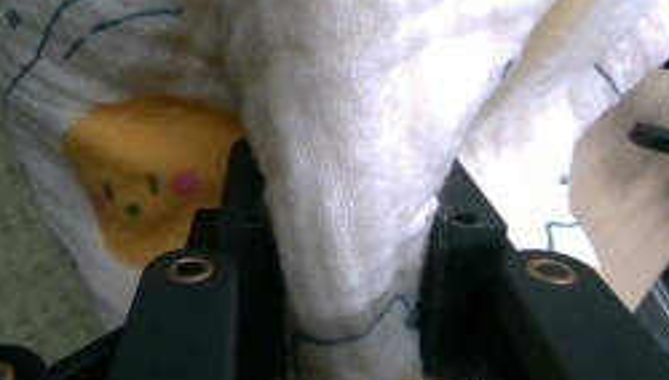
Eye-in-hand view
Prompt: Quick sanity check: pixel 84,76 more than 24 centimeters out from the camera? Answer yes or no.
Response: no

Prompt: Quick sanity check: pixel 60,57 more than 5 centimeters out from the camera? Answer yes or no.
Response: yes

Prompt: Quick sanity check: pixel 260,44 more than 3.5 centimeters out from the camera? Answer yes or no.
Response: yes

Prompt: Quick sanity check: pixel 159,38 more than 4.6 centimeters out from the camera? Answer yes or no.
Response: yes

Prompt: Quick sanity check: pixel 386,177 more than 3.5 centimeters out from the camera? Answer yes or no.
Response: yes

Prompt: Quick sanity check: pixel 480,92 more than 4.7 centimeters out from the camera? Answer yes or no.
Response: yes

